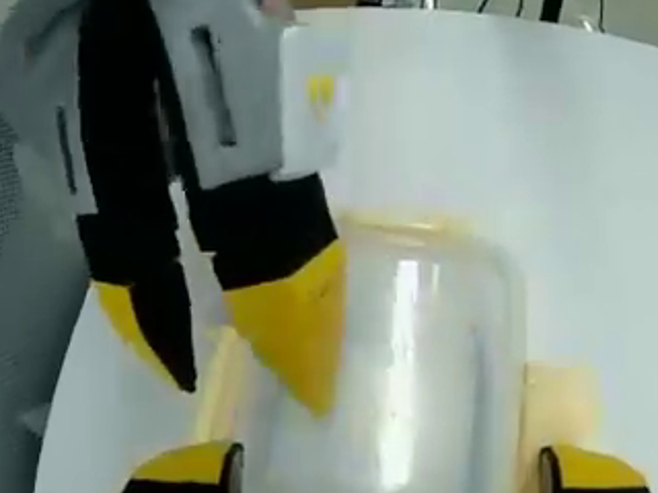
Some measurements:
[request] Which is nearest the camera out of the point at [476, 352] and the point at [410, 153]?
[reply] the point at [476, 352]
[request] Which has more distance from the camera: the container at pixel [414, 393] or the point at [554, 202]?
[reply] the point at [554, 202]
[request] Which is closer to the camera if you compare the point at [325, 220] and the point at [379, 346]?
[reply] the point at [325, 220]
[request] Between the point at [410, 153] and the container at pixel [414, 393], what's the distance? Use cm. A rough figure will do.
[reply] 17 cm
[request] The point at [463, 169] is how far from the camera? Use cm. A rough figure will do.
[reply] 29 cm
[request] How far from the camera would you say the point at [313, 159] is? Use cm. A rough figure will do.
[reply] 9 cm
[request] What's the straight distance from the point at [313, 159] over to the point at [476, 352]? Use cm. A rough figure will do.
[reply] 17 cm
[request] How far is the point at [379, 346] located from the point at [463, 169]? Use cm. A rough figure will do.
[reply] 14 cm
